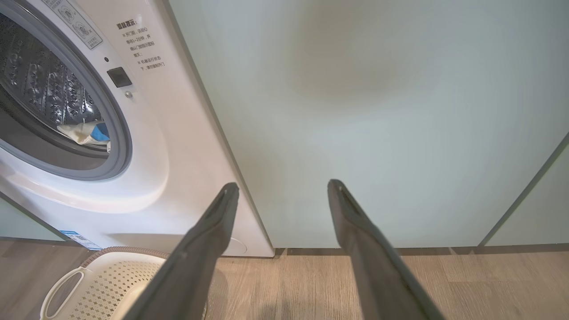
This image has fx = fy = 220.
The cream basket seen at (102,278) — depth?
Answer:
0.496 meters
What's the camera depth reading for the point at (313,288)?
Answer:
0.490 meters
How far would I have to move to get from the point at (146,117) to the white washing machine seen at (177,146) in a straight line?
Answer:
0.056 meters
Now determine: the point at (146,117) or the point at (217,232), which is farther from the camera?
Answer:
the point at (146,117)
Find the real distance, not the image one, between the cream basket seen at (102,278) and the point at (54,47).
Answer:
0.512 meters
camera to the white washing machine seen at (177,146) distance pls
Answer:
0.300 meters
